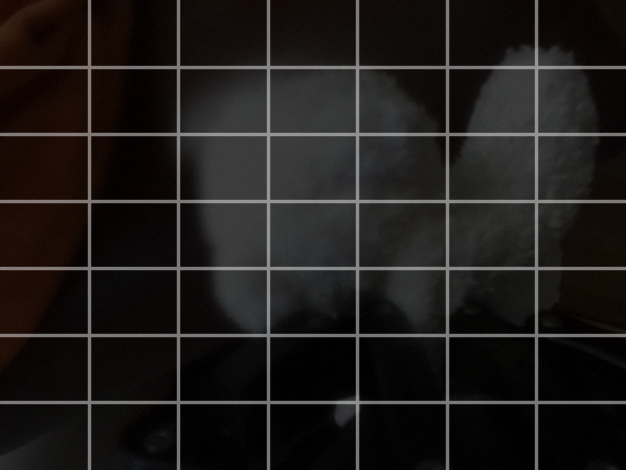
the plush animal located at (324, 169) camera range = 0.118 meters
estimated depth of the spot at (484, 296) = 0.138 meters
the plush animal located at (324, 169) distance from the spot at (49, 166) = 0.294 meters
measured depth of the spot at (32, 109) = 0.325 meters
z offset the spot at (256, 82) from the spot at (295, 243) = 0.235 meters
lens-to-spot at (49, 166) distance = 0.340 meters
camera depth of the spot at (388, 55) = 0.341 meters
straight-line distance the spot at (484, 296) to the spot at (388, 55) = 0.249 meters
